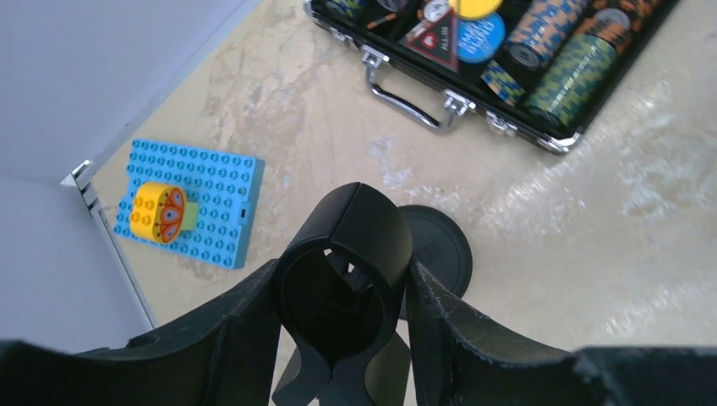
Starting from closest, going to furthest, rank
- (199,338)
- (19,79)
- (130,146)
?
(199,338)
(19,79)
(130,146)

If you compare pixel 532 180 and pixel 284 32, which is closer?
pixel 532 180

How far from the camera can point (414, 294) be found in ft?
0.360

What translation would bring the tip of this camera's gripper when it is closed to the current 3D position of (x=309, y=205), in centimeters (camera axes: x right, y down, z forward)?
(-5.1, -2.5, 25.0)

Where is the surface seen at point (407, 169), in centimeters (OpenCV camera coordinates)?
(4.4, -3.7, 36.6)

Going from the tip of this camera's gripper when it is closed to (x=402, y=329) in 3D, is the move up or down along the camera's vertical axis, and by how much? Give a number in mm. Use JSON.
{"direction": "down", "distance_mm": 97}

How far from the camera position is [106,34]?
0.401 m

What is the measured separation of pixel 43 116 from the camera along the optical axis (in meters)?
0.439

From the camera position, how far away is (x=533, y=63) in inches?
12.34

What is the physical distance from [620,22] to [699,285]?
21.6 centimetres

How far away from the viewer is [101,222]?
0.526 meters

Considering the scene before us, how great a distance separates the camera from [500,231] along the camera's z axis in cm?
33.4

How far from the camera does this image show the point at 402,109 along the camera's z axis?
36.7 cm

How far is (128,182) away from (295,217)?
0.873ft

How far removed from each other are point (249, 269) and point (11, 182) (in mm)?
364

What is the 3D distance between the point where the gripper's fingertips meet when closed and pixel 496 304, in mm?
232

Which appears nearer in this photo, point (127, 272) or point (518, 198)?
point (518, 198)

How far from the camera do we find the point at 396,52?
1.111 feet

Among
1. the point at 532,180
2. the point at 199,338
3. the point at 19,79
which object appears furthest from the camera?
the point at 19,79

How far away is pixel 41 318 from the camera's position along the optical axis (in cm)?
40.6

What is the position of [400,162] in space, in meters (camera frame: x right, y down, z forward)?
(0.037, -0.044, 0.369)

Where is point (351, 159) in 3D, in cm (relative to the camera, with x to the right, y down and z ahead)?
(-1.4, -5.0, 38.7)

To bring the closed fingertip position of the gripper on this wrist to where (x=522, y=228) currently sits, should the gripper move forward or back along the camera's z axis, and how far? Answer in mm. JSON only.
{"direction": "forward", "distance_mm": 180}

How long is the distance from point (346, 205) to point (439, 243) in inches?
8.83

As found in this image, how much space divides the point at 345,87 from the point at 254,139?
4.92 inches

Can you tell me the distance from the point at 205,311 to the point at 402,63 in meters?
0.305
